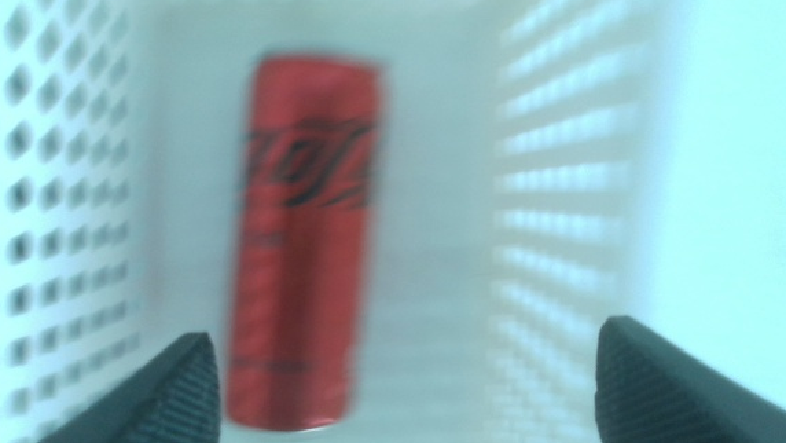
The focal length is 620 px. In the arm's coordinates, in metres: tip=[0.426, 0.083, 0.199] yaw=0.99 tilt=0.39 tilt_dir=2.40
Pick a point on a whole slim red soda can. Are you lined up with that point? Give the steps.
Whole slim red soda can: pixel (300, 234)
Going straight down, the gripper lands at: (382, 295)
Offset right in the image ≈ -0.028 m
Offset up in the image ≈ 0.027 m
Image right, in the arm's axes = (cos(yaw), sin(yaw)) = (cos(0.99), sin(0.99)) = (0.549, 0.836)
Image up, in the arm's axes = (-sin(yaw), cos(yaw)) = (-0.836, 0.549)
Move = offset right * image right + offset up * image up = -0.028 * (0.549, 0.836) + 0.027 * (-0.836, 0.549) = (-0.038, -0.009) m
Target = tip + move = (0.426, 0.083) + (-0.038, -0.009) = (0.388, 0.074) m
Distance to move = sqrt((-0.038)^2 + (-0.009)^2) = 0.039 m
Lined up (within 0.02 m)? 0.039 >= 0.02, so no
